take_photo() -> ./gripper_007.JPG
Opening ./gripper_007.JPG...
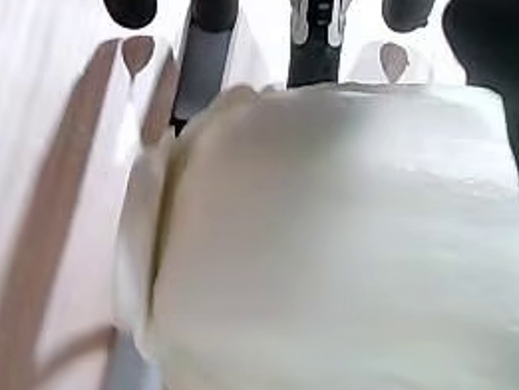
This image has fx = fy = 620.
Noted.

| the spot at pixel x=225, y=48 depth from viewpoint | 18 cm |
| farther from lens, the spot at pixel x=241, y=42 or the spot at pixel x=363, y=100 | the spot at pixel x=241, y=42 |
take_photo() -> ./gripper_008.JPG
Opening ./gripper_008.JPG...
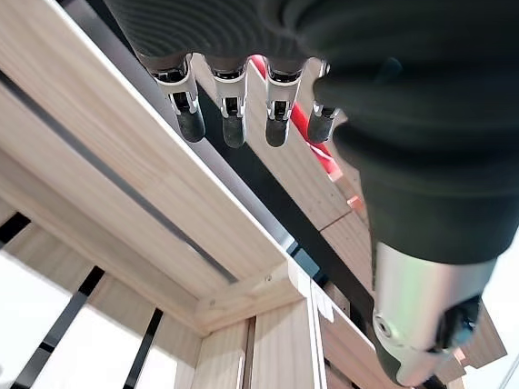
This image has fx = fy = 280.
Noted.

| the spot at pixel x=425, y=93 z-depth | 5 cm |
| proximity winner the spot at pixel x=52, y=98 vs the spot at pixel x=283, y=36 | the spot at pixel x=283, y=36 |
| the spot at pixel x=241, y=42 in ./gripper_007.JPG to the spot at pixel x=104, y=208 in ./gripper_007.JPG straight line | 7 cm |
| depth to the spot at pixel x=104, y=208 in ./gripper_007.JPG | 17 cm |
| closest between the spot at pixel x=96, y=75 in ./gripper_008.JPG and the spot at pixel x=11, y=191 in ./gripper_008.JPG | the spot at pixel x=96, y=75 in ./gripper_008.JPG |
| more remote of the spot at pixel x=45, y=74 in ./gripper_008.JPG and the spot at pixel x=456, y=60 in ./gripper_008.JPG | the spot at pixel x=45, y=74 in ./gripper_008.JPG |
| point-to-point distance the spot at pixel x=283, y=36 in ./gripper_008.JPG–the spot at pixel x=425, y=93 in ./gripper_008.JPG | 4 cm |
